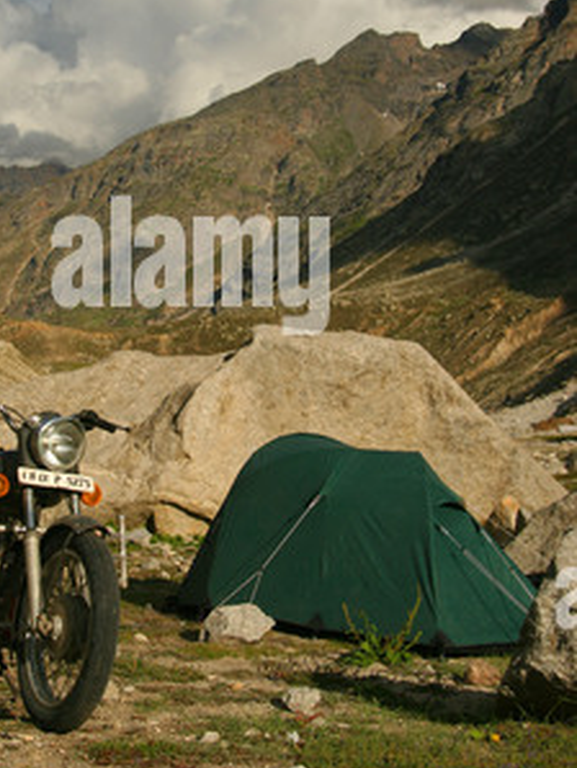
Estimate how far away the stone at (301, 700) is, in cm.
844.5
